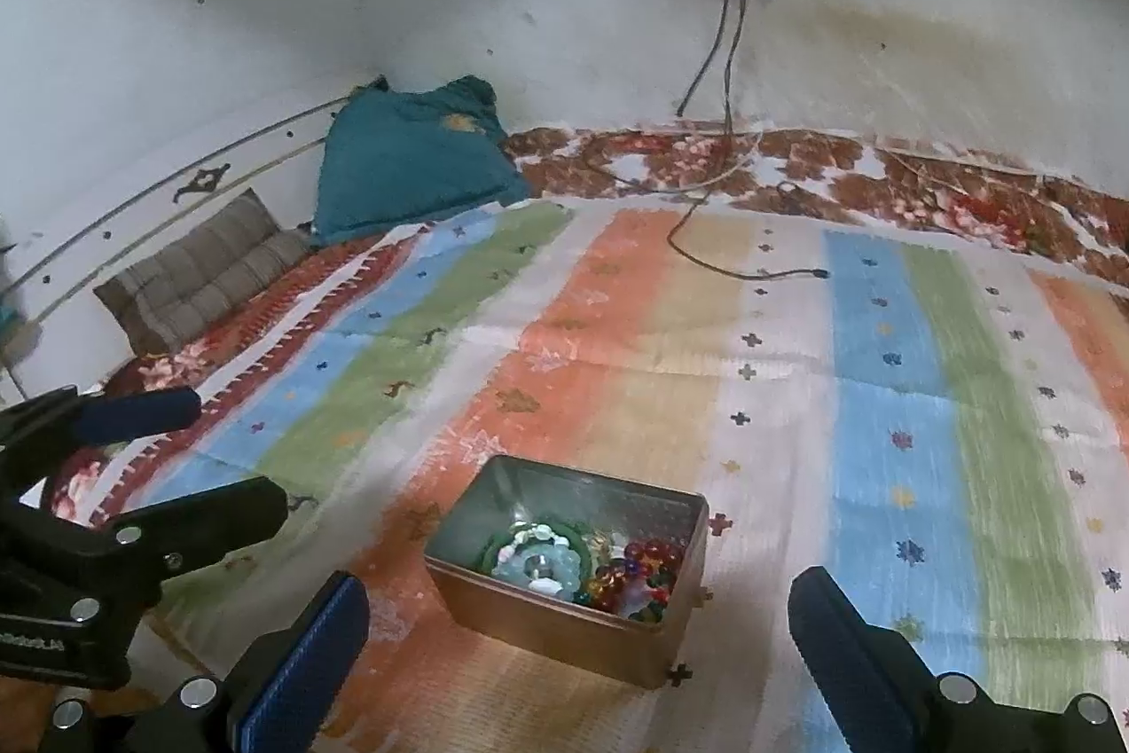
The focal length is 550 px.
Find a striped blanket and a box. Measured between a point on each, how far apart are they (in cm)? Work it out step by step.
Striped blanket: at (980, 434), depth ≈ 38.1 cm
Box: at (512, 490), depth ≈ 35.9 cm
Offset in the image plane ≈ 38.9 cm
Depth offset = 38.1 - 35.9 = 2.2 cm
Total distance = √(offset in the image plane² + depth offset²) = √(38.9² + 2.2²) = 39.0 cm
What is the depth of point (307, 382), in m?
0.548
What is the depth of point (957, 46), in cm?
66.0
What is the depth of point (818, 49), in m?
0.797
